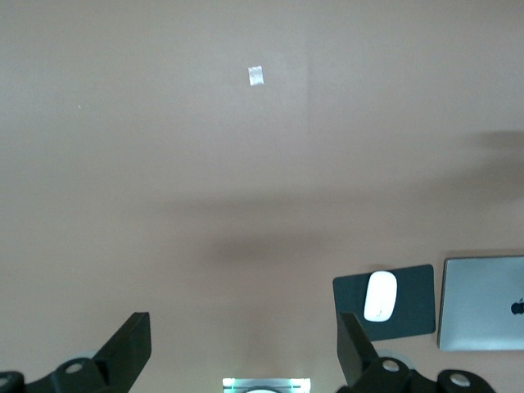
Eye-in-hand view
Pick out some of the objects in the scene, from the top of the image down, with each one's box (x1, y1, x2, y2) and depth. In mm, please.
1. white tape piece: [248, 66, 264, 86]; 562 mm
2. silver laptop: [438, 256, 524, 351]; 649 mm
3. black mouse pad: [332, 264, 436, 341]; 663 mm
4. white computer mouse: [364, 271, 397, 322]; 644 mm

